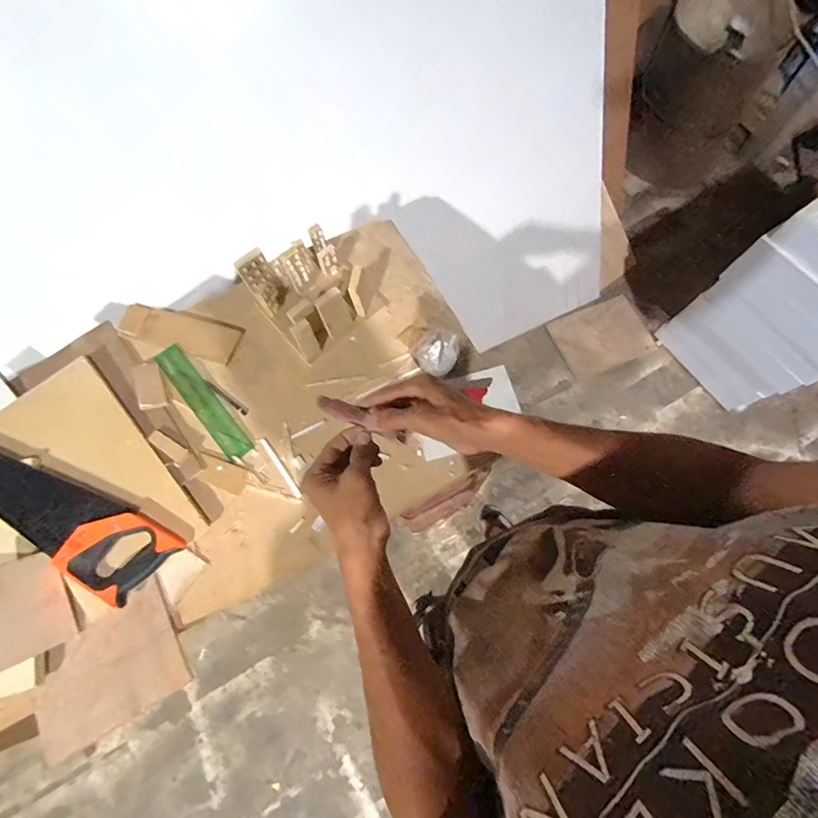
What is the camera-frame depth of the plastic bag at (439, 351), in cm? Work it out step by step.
Edge pixels: (412, 354), (460, 354)
Physical size across the line of sight ~ 8.4 cm
Size in pixels = 460 - 412 = 48 px
Focal length ~ 420 px
Distance from the camera = focal length * physical size / size in pixels = 420 * 8.4 / 48 = 73.5 cm
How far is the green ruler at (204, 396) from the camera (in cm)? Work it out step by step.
Edge pixels: (163, 350), (246, 455)
Physical size across the line of sight ~ 23.2 cm
Size in pixels = sqrt((246 - 163)**2 + (455 - 350)**2) = 134 px
Distance from the camera = focal length * physical size / size in pixels = 420 * 23.2 / 134 = 72.7 cm
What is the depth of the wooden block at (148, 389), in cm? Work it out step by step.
Edge pixels: (145, 362), (155, 408)
Physical size across the line of sight ~ 8.1 cm
Size in pixels = sqrt((155 - 145)**2 + (408 - 362)**2) = 47 px
Distance from the camera = focal length * physical size / size in pixels = 420 * 8.1 / 47 = 72.4 cm
